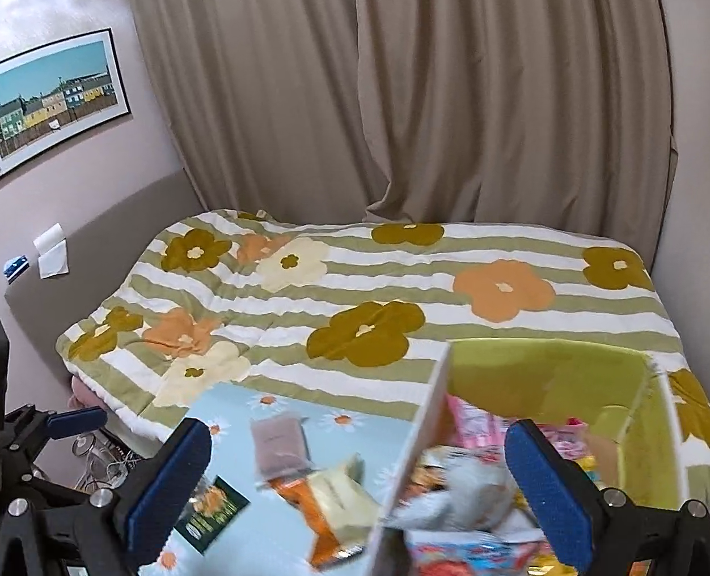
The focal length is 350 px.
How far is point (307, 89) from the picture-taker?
127.7cm

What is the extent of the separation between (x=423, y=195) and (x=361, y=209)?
314 mm

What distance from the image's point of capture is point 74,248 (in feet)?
3.473

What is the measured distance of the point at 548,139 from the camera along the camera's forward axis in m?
1.048

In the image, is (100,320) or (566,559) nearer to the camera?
(566,559)

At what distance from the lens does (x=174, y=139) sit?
1501mm

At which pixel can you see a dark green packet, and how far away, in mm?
(213, 514), 349 mm

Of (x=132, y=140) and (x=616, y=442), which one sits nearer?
(x=616, y=442)

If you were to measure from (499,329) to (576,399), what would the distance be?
1.543 ft

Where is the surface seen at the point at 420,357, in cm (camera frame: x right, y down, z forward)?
(15.0, 15.7, 77.9)

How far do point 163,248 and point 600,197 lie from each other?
1816 mm

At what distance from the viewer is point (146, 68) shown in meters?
1.304

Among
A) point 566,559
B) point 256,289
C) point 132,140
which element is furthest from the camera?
point 132,140

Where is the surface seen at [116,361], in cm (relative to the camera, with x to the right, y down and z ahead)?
(-69.8, 19.6, 82.7)

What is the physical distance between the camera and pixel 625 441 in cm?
29.5

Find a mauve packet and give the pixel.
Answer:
[278, 443]

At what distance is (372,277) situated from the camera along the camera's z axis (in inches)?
43.33

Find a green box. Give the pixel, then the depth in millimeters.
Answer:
(633,446), 271 millimeters

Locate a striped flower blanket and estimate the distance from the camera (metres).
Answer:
[383, 299], 0.990 metres

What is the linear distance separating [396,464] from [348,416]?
113 mm

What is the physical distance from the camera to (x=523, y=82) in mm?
981
